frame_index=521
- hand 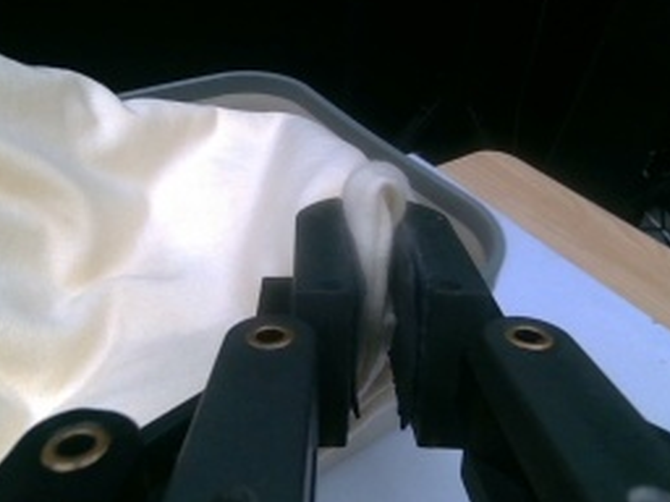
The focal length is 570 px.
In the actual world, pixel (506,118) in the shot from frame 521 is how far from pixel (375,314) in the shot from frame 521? 1310 mm.
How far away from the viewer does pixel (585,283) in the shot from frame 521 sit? 337 mm.
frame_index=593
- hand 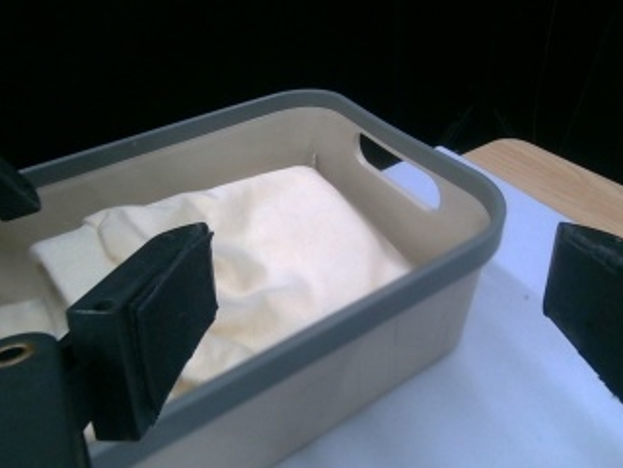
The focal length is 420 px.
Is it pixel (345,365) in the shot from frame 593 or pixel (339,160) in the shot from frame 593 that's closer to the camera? Pixel (345,365) in the shot from frame 593.
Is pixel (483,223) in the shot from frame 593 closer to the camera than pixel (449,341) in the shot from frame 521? No.
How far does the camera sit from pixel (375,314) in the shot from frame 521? 89 mm.
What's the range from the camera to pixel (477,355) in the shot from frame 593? 223 mm.
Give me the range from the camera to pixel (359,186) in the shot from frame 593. 293 mm.
